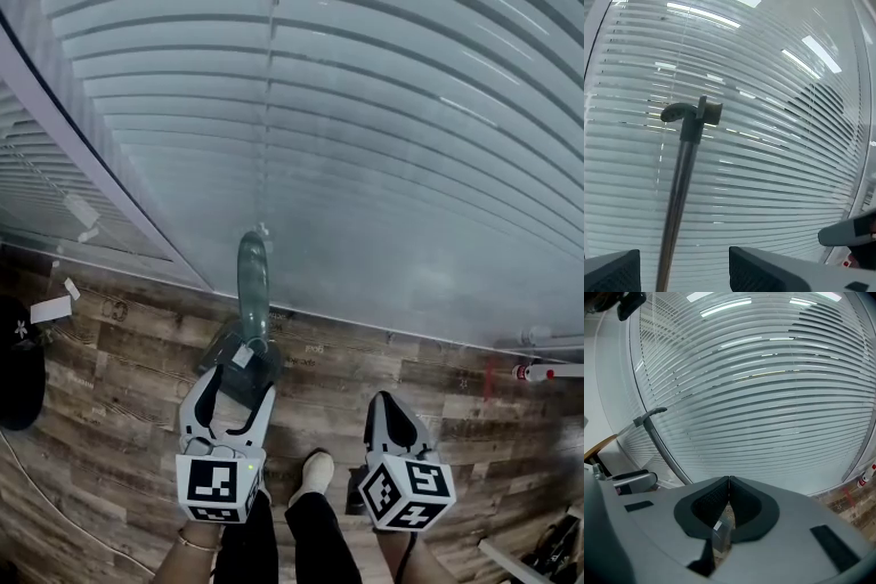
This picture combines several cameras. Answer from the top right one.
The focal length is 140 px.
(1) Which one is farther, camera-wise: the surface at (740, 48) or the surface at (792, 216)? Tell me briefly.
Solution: Probably the surface at (792, 216).
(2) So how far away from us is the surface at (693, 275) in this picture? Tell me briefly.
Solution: Approximately 27.6 cm.
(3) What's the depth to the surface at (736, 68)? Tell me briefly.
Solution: It's 28.5 cm away.
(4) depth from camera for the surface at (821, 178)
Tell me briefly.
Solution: It's 47.2 cm away.
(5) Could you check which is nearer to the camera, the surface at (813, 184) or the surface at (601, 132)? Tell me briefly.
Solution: The surface at (601, 132) is nearer the lens.
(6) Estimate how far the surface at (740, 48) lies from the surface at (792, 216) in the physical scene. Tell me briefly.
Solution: I get 46.6 cm.
